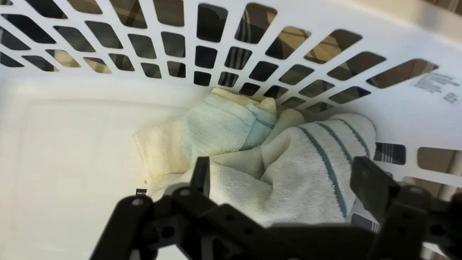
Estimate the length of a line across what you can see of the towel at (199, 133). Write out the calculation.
Real span ≈ 20.8 cm
Edges: (141, 159), (274, 100)
Span in the image = √((274 - 141)² + (159 - 100)²) = 145 px
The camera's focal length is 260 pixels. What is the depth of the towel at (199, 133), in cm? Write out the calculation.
Depth = focal length · real span / span in the image = 260 · 20.8 / 145 = 37.3 cm
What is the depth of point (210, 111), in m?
0.359
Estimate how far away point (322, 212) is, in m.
0.292
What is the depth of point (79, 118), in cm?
38.1
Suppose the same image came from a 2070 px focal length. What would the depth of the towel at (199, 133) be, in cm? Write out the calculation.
Depth = focal length · real span / span in the image = 2070 · 20.8 / 145 = 296.9 cm
